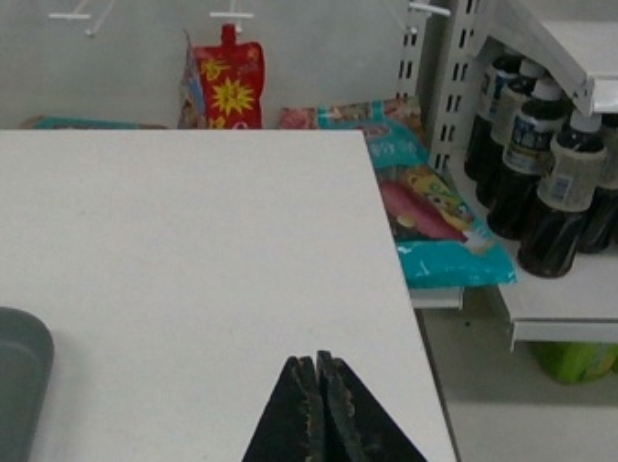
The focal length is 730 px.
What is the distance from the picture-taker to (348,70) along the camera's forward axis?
97.8 centimetres

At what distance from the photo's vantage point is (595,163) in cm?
81.0

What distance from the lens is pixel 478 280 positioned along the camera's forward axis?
2.533 feet

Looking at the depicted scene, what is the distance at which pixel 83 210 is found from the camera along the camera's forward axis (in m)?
0.45

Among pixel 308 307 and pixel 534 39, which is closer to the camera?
pixel 308 307

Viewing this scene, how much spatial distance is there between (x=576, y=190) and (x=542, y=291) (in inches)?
4.78

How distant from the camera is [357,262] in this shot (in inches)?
16.91

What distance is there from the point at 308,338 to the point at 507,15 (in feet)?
1.98

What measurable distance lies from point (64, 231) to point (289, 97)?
1.959 ft

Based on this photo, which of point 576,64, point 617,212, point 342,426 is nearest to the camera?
point 342,426

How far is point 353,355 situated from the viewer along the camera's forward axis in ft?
1.22

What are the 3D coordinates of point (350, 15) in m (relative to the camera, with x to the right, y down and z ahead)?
(0.050, -0.275, 0.934)

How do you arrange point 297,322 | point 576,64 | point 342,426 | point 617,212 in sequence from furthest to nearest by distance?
1. point 617,212
2. point 576,64
3. point 297,322
4. point 342,426

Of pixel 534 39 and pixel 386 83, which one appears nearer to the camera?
pixel 534 39

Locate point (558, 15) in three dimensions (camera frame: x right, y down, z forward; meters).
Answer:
(0.257, -0.225, 0.781)

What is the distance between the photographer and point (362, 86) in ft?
3.26

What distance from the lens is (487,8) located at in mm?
926

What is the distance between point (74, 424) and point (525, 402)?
2.758 feet

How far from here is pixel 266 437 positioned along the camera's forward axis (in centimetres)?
8.2

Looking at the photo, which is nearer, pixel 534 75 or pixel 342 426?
pixel 342 426

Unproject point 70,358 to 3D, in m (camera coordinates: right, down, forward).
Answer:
(-0.117, 0.063, 0.350)

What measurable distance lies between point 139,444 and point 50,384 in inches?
2.24

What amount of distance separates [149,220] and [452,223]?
1.458 ft
